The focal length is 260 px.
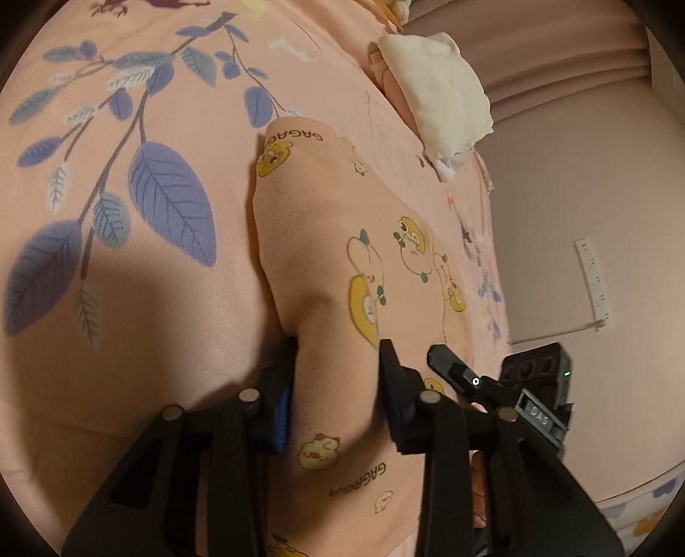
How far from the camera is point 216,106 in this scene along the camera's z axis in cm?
10.7

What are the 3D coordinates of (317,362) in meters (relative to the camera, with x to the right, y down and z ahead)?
(-0.009, 0.028, 0.086)

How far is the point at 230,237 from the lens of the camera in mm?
99

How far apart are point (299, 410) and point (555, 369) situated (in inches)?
8.72

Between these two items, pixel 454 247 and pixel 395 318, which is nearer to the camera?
pixel 395 318

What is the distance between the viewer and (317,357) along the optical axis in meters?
0.087

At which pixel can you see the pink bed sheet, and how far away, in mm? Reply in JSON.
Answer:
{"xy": [128, 343], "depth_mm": 59}

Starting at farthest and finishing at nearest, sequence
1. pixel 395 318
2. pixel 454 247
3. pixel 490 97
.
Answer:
pixel 490 97, pixel 454 247, pixel 395 318

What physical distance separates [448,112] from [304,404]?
1.578ft

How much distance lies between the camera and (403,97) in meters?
0.356

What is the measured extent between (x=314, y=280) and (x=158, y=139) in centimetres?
9.3

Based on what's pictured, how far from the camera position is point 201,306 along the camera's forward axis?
83 millimetres

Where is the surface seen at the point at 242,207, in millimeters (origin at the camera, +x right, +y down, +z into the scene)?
(-45, -32, 107)

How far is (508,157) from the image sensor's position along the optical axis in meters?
1.142

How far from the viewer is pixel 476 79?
0.380 meters

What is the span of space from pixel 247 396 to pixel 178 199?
0.077m

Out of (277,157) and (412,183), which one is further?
(412,183)

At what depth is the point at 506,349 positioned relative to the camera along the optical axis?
55.6cm
